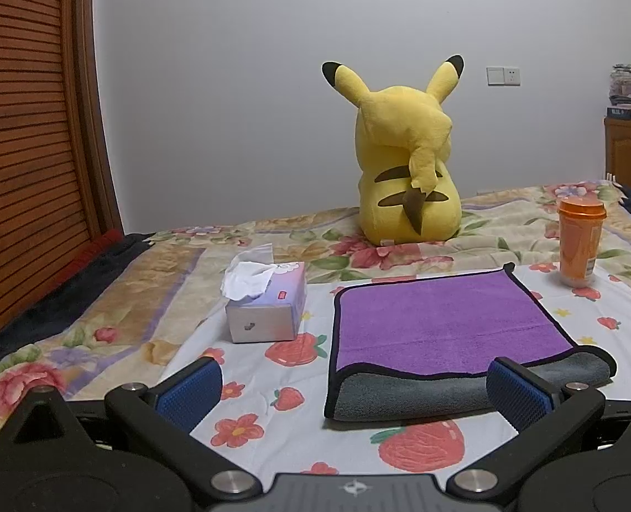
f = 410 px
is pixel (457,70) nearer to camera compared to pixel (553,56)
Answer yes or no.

yes

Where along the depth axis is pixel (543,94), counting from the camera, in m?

The depth of pixel (543,94) is 1.67 m.

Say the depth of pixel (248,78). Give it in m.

From the viewpoint of this photo, pixel (248,78) is 1.74 m away.

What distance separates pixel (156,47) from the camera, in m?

The distance from the camera to pixel (156,47) comes out to 1.70 m.

